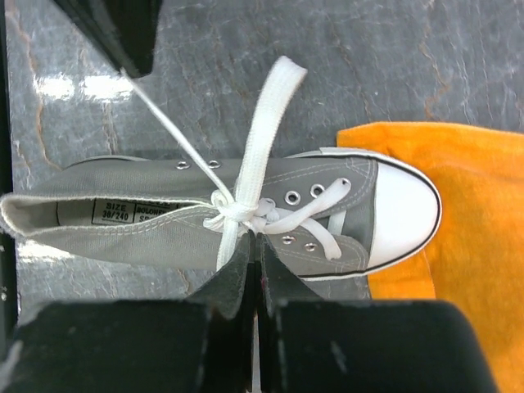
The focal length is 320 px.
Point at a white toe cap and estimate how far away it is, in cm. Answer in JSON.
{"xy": [406, 202], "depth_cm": 20.3}
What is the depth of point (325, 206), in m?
0.18
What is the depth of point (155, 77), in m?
0.22
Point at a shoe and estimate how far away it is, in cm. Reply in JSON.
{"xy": [341, 212], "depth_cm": 19.7}
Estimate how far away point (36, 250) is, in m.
0.21
